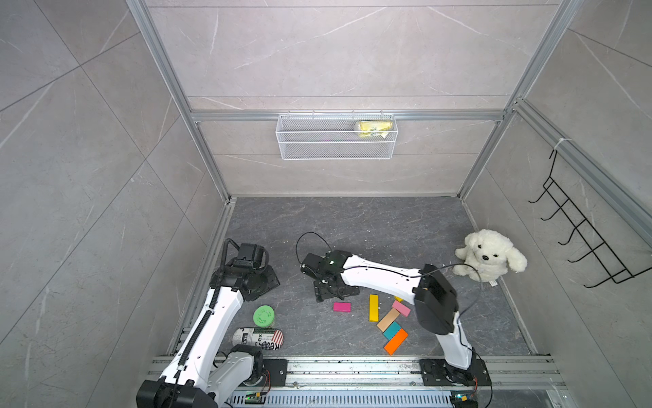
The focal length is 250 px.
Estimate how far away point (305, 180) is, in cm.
120.8
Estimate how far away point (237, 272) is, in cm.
55.5
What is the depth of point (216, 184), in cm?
117.8
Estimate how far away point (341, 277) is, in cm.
60.0
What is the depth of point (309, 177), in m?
1.179
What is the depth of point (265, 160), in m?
1.114
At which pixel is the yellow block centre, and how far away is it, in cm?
(373, 303), 87.8 cm
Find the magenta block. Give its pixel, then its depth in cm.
(341, 307), 87.4 cm
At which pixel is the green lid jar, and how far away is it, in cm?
(264, 315), 82.0 cm
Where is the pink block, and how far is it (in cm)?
(398, 306), 87.5 cm
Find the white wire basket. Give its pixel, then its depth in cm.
(355, 138), 90.8 cm
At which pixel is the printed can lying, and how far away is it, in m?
(272, 339), 0.782 m
